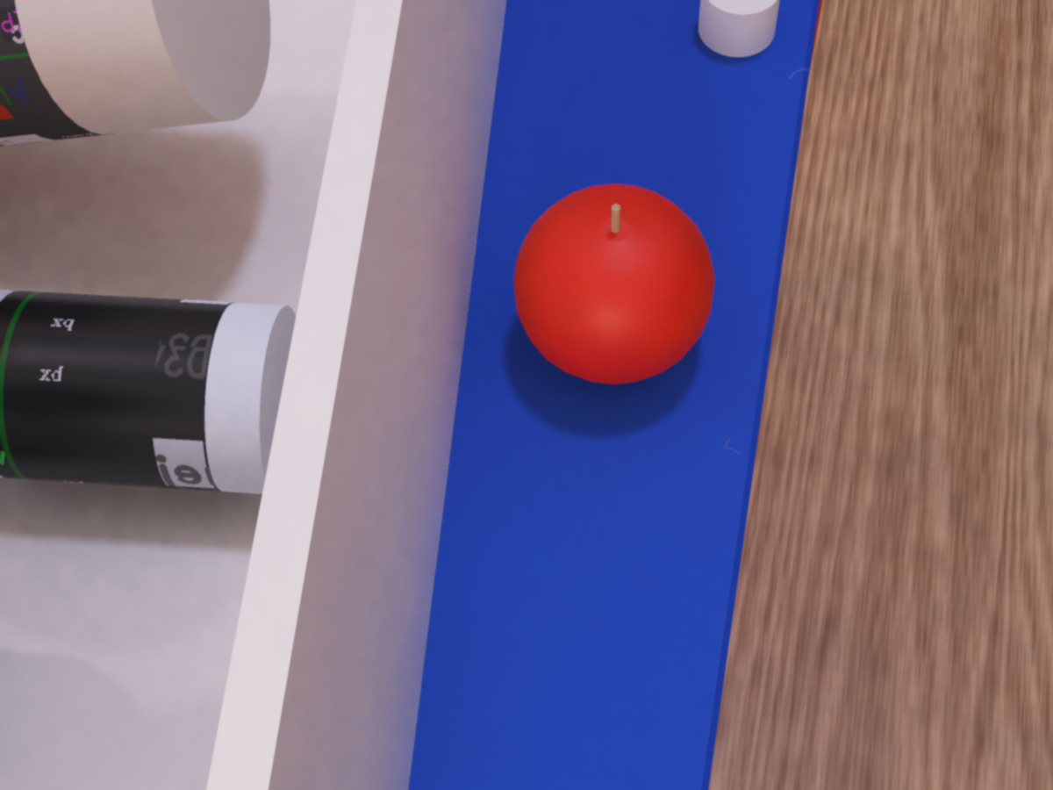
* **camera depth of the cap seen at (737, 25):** 54.0 cm
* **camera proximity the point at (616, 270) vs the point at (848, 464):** the point at (616, 270)
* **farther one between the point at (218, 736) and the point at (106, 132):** the point at (106, 132)
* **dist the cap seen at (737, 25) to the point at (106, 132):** 21.6 cm
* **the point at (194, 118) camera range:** 44.5 cm
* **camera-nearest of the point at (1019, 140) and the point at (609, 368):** the point at (609, 368)
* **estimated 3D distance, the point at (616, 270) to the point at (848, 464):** 76.5 cm
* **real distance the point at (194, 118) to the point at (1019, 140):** 102.3 cm
